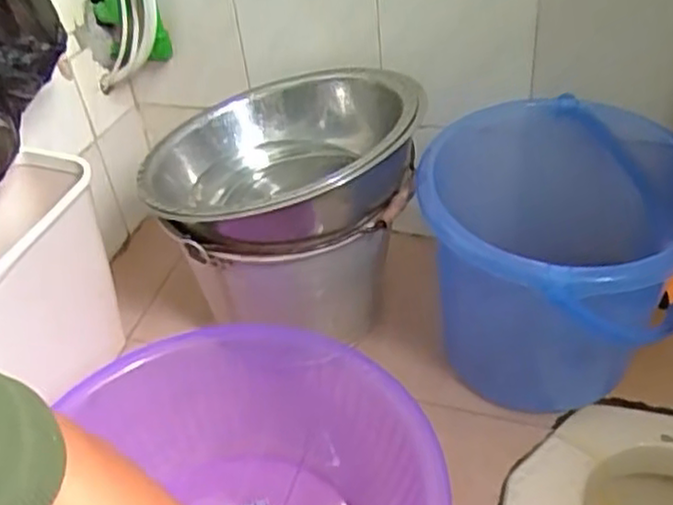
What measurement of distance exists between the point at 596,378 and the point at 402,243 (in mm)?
364

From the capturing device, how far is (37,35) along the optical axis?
786 millimetres

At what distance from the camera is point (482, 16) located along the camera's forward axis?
85.1 cm

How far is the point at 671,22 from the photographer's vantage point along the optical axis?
871 millimetres

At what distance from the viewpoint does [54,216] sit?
0.769 m

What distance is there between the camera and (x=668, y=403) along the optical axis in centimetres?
86.8

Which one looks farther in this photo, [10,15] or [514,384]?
[514,384]

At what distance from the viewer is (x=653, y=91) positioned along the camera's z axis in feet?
3.104

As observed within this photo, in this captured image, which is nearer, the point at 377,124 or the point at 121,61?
the point at 377,124

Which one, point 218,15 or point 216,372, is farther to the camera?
point 218,15

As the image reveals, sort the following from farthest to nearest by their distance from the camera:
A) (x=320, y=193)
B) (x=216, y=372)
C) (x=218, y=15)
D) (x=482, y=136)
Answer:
(x=218, y=15) → (x=482, y=136) → (x=216, y=372) → (x=320, y=193)

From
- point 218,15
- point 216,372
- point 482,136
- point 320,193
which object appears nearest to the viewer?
point 320,193

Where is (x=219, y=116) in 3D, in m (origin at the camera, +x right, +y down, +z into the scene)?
(-0.153, -0.178, 0.940)

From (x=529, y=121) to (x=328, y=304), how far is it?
34.1 centimetres

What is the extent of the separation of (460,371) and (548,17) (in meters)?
0.454

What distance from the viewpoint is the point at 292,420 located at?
828 mm

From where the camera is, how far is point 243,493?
0.830 metres

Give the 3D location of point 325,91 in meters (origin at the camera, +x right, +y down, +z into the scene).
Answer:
(-0.014, -0.214, 0.948)

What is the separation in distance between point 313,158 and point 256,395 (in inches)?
12.76

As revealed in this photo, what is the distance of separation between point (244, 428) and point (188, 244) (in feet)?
0.772

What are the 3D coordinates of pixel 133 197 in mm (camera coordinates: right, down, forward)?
(-319, -86, 1130)

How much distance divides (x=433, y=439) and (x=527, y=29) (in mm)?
508

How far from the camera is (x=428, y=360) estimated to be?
942 millimetres
